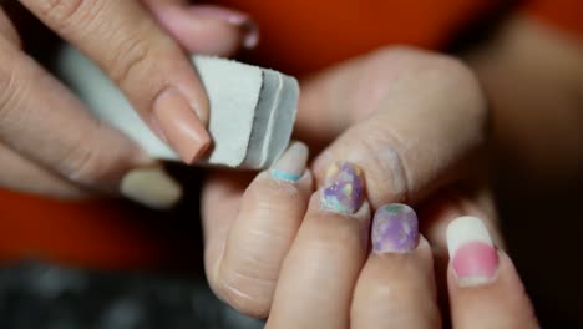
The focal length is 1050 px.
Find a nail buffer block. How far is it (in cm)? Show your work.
Position in the image: (231, 101)
Endpoints: (56, 74), (293, 123)
Size in the image = √((293 - 56)² + (123 - 74)²) = 242 px
Physical size ≈ 6.0 cm
Distance from the camera = focal length × physical size / size in the image = 1050 × 6.0 / 242 = 26.0 cm
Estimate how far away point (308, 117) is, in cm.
34.1
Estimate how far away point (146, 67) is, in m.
0.268
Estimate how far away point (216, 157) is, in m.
0.263
